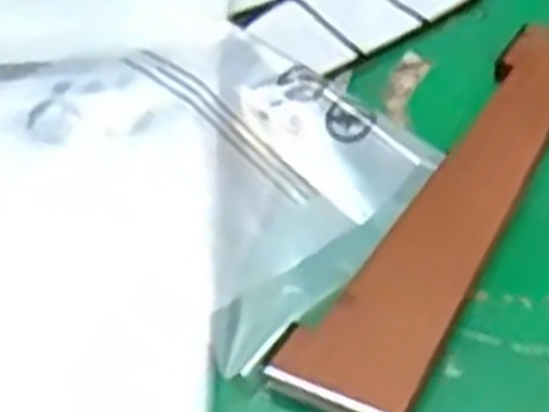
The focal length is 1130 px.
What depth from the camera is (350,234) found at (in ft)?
2.194

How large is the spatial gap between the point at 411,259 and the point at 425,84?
0.561ft

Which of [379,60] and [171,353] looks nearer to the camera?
[171,353]

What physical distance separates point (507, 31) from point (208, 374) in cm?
34.0

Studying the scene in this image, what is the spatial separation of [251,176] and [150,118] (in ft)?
0.252

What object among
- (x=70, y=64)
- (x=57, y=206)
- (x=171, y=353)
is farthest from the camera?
(x=70, y=64)

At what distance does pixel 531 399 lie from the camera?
0.570 m

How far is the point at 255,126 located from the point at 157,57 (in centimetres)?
8.7

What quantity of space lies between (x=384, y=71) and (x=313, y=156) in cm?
10.6

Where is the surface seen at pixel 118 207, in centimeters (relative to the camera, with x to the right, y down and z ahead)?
(-9.2, 0.1, 67.8)

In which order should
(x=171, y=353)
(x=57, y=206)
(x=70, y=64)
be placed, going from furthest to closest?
(x=70, y=64)
(x=57, y=206)
(x=171, y=353)

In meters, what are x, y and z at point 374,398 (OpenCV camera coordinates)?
(0.050, 0.097, 0.563)

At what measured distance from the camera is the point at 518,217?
0.650 metres

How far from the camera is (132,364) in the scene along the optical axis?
1.964 ft

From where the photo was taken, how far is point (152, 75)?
745 millimetres

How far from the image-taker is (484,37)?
0.782 m

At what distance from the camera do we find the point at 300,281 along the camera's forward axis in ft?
2.105

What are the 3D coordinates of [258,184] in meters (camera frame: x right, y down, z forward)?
(-0.010, -0.013, 0.694)

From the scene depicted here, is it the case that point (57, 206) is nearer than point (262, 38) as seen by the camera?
Yes

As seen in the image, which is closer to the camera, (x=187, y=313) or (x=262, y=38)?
(x=187, y=313)

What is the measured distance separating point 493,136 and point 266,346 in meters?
0.204

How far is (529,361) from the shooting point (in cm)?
58.6

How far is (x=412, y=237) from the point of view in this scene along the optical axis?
64.9cm
